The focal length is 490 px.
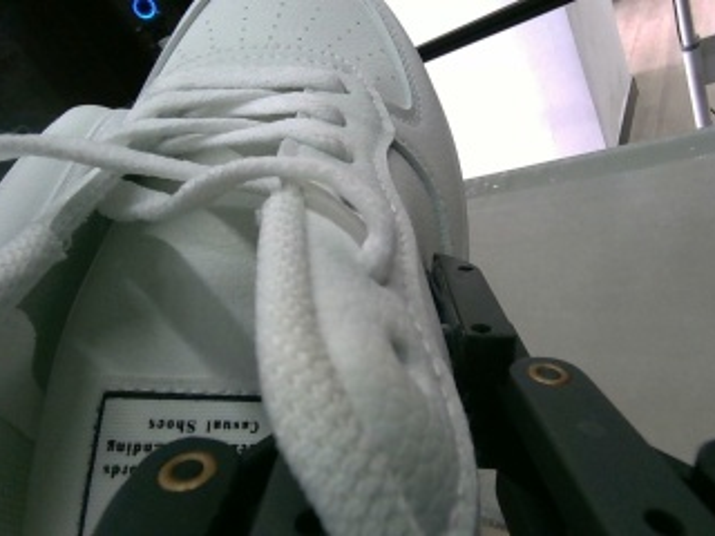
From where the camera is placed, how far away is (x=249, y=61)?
137 millimetres

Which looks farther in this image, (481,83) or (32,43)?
(481,83)

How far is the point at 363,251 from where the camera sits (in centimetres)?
8.1

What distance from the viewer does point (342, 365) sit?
6.1 cm

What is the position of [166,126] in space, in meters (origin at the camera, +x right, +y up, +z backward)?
(-0.042, 0.031, -0.108)

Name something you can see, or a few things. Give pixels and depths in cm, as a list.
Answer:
- tongue label (208, 414): 9.4 cm

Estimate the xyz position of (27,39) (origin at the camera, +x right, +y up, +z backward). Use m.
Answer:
(-0.810, 0.564, -1.216)

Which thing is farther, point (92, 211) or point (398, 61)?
point (398, 61)

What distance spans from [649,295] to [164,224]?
217mm

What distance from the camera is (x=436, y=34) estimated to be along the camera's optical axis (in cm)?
115.4

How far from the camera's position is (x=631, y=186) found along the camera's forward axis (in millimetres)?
291

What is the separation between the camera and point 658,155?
29.8 cm

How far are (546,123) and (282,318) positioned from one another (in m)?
1.905

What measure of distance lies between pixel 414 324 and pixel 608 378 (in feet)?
0.564

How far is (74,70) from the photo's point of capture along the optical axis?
4.229 ft

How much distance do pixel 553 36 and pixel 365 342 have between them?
176.0cm

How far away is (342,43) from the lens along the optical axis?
5.82 inches

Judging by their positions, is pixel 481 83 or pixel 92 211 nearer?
pixel 92 211
